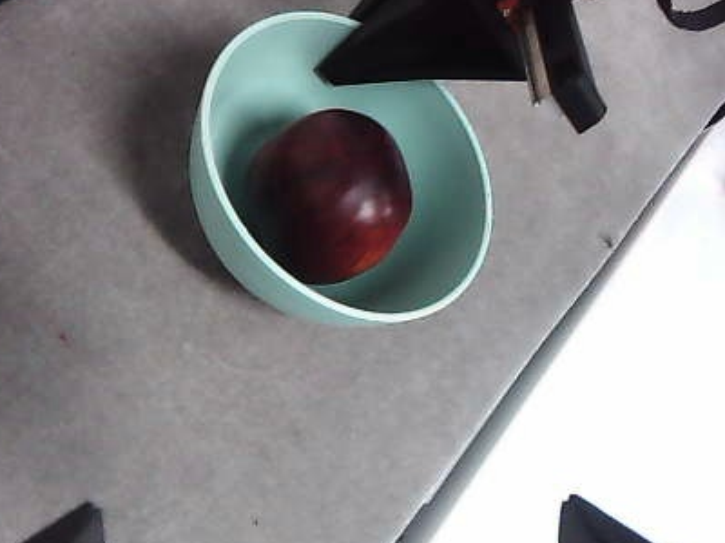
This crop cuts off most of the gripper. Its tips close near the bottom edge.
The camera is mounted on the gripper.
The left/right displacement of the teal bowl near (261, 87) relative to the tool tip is 3.0 centimeters left.
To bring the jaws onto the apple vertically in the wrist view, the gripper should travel 1.4 centimeters up.
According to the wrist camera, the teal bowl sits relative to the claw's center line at 4.5 centimeters up.
